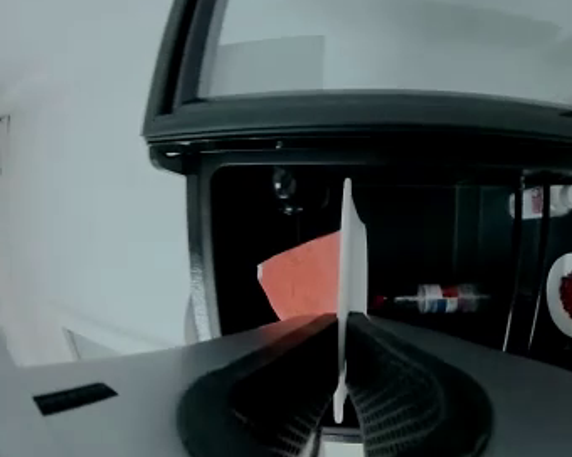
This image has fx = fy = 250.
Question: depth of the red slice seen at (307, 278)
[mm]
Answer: 158 millimetres

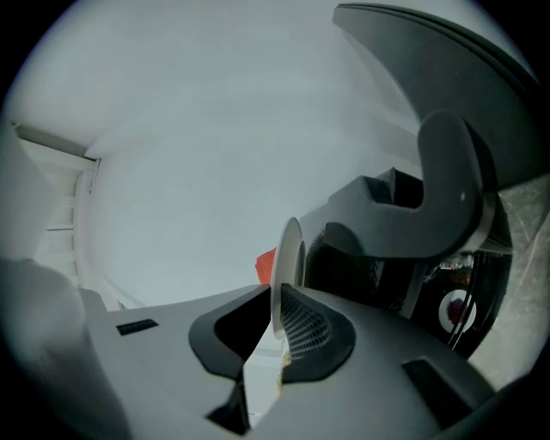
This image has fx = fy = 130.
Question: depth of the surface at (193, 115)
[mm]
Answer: 360 millimetres

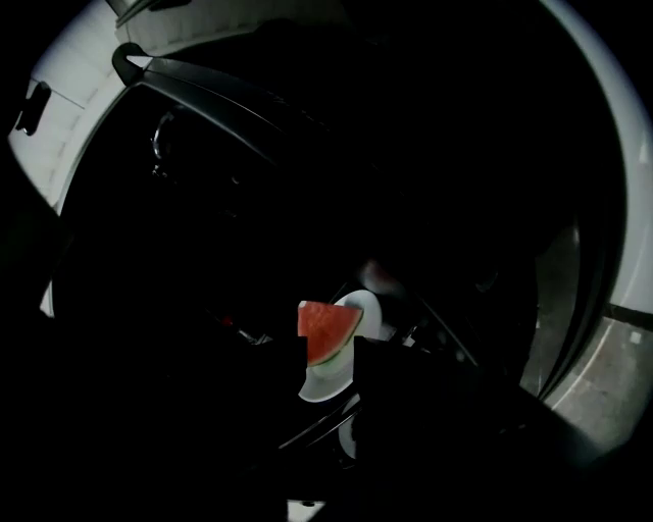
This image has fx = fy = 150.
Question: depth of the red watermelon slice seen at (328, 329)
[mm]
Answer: 161 millimetres

